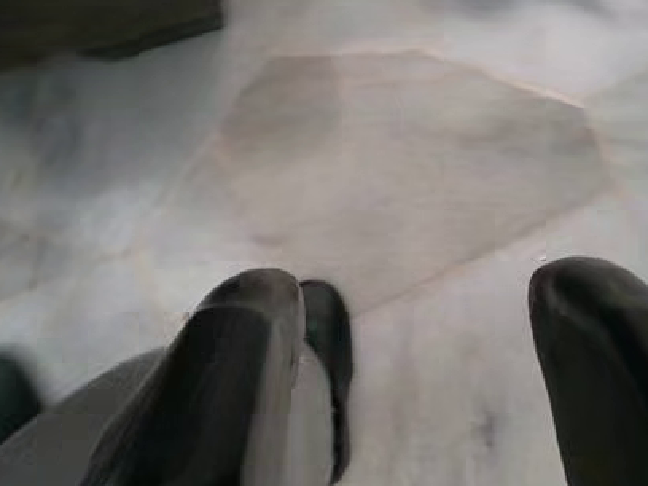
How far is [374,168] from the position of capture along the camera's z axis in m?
0.626

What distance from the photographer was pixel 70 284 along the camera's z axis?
64.0 cm

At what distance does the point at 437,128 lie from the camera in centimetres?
62.3

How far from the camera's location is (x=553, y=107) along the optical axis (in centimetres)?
61.7

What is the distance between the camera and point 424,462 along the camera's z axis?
1.985 feet

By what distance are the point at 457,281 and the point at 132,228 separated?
1.057ft

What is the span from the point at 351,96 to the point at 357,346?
24.2cm

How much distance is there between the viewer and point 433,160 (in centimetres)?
62.3

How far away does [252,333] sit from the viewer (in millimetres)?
73

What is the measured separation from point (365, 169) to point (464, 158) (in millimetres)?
96

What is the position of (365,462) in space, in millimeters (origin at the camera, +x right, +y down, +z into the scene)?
(40, 213, 610)

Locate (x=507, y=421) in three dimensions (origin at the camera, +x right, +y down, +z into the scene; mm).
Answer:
(176, 171, 601)

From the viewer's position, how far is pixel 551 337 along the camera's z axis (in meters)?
0.089

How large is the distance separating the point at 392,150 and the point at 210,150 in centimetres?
17.7

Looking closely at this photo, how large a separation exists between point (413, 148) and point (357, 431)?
0.916ft

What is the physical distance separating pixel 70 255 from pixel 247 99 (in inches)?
9.19

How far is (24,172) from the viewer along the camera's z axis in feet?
2.120

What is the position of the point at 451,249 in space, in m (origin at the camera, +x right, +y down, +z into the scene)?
(0.123, 0.006, 0.618)
